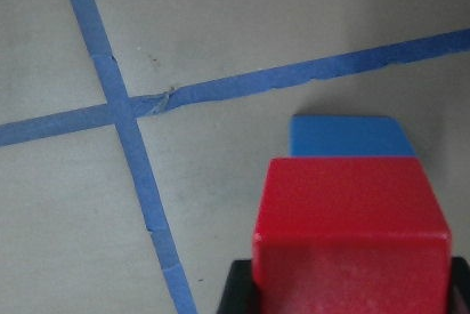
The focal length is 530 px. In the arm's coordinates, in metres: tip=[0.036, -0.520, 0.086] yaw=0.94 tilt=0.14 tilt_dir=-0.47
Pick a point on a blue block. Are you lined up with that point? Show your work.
Blue block: pixel (317, 135)
Spot straight below the gripper: (347, 287)
Offset right in the picture ≈ -0.006 m
Offset up in the picture ≈ 0.025 m
Picture right, in the arm's axes = (cos(yaw), sin(yaw)) = (cos(0.94), sin(0.94)) = (0.590, 0.808)
Picture up, in the arm's axes = (-sin(yaw), cos(yaw)) = (-0.808, 0.590)
Move = offset right × picture right + offset up × picture up = -0.006 × (0.590, 0.808) + 0.025 × (-0.808, 0.590) = (-0.024, 0.010) m
Goal = tip + move = (0.036, -0.520) + (-0.024, 0.010) = (0.012, -0.510) m
Distance to move = √((-0.024)² + 0.010²) = 0.026 m
Lined up (within 0.02 m)? 0.026 ≥ 0.02, so no
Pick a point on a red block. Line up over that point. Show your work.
Red block: pixel (353, 238)
Spot straight below the gripper: (347, 287)
Offset right in the picture ≈ 0.000 m
Offset up in the picture ≈ 0.026 m
Picture right, in the arm's axes = (cos(yaw), sin(yaw)) = (cos(0.94), sin(0.94)) = (0.590, 0.808)
Picture up, in the arm's axes = (-sin(yaw), cos(yaw)) = (-0.808, 0.590)
Move = offset right × picture right + offset up × picture up = 0.000 × (0.590, 0.808) + 0.026 × (-0.808, 0.590) = (-0.021, 0.015) m
Goal = tip + move = (0.036, -0.520) + (-0.021, 0.015) = (0.015, -0.505) m
Distance to move = √((-0.021)² + 0.015²) = 0.026 m
Lined up before the move (within 0.02 m)? 0.026 ≥ 0.02, so no
